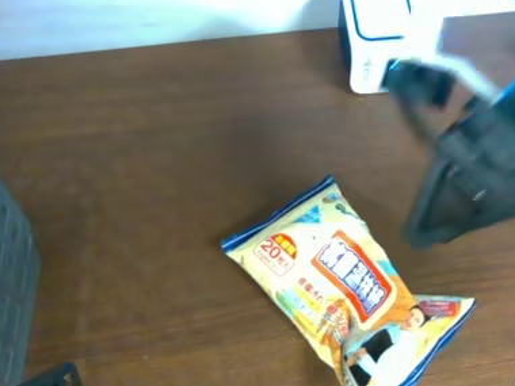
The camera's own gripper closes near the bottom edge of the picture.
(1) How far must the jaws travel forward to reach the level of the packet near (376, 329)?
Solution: 21.7cm
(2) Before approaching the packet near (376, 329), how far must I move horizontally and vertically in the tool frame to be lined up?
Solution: 6.0cm right and 16.1cm down
